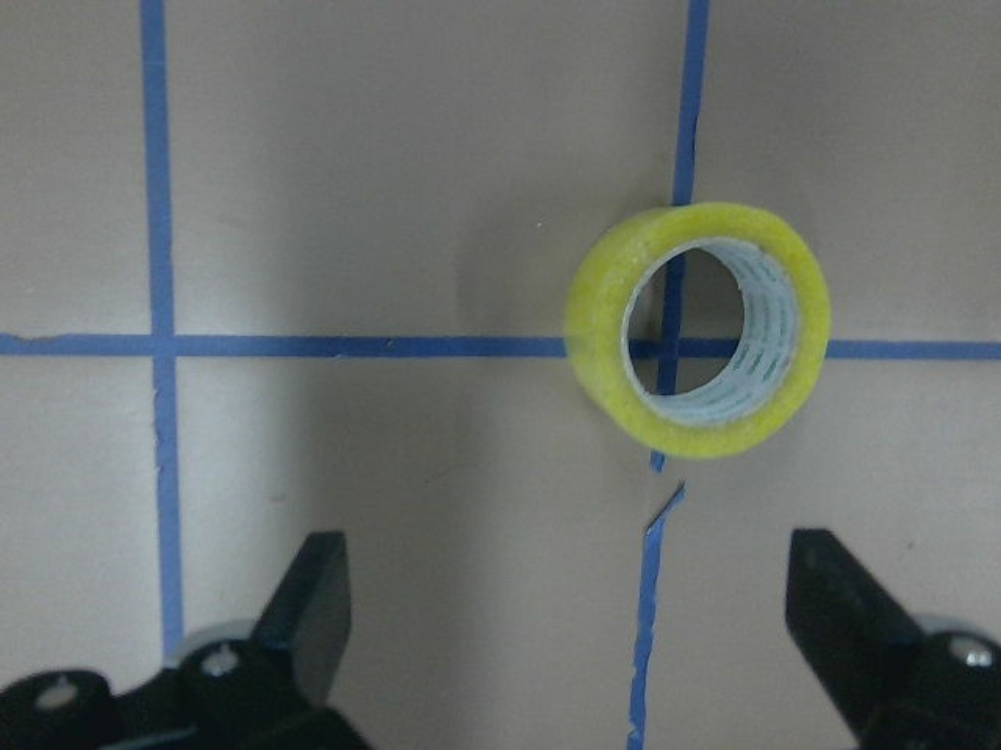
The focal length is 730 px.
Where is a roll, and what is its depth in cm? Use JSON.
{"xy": [713, 421], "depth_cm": 32.5}
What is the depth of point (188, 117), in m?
0.313
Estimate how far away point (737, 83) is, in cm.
34.5
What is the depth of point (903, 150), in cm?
36.2
